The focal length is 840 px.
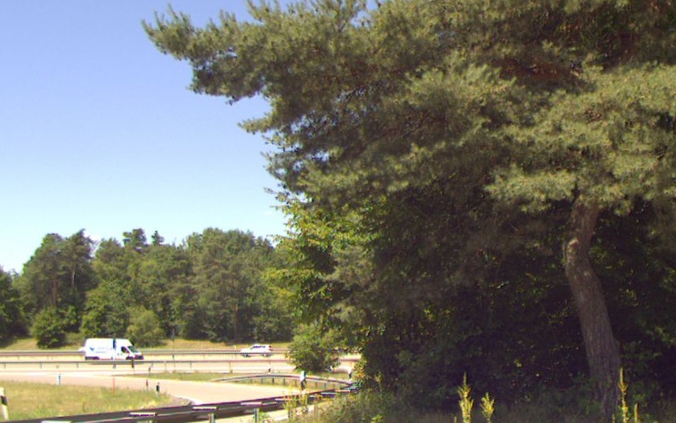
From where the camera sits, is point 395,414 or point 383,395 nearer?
point 395,414

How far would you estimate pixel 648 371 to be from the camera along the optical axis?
1485 centimetres

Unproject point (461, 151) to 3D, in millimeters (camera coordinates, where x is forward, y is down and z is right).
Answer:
(10252, -688, 1513)

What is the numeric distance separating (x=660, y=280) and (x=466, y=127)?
4.87m

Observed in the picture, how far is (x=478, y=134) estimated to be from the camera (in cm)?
1034

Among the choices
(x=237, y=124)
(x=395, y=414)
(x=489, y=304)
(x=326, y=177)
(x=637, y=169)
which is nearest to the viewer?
(x=637, y=169)

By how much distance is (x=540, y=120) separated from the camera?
1045 centimetres

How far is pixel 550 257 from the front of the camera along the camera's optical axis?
510 inches

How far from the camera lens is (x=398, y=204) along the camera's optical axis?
42.8ft

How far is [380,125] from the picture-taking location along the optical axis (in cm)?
1105

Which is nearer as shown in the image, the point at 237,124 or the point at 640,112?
the point at 640,112

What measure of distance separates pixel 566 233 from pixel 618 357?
197 cm

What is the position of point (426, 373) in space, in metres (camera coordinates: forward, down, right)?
(14.14, 2.66, 1.53)

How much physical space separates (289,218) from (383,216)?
597 cm

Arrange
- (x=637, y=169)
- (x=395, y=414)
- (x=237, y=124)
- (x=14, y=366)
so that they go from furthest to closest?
1. (x=14, y=366)
2. (x=237, y=124)
3. (x=395, y=414)
4. (x=637, y=169)

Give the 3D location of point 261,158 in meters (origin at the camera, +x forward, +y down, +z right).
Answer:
(13.57, -0.79, -1.19)

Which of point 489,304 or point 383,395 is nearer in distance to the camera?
point 383,395

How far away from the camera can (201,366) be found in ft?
231

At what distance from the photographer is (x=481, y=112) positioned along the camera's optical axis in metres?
10.7

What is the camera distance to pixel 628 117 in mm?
9717

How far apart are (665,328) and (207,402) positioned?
8.05 meters

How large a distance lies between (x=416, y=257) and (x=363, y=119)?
3.62m

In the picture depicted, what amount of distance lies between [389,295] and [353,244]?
3306 millimetres
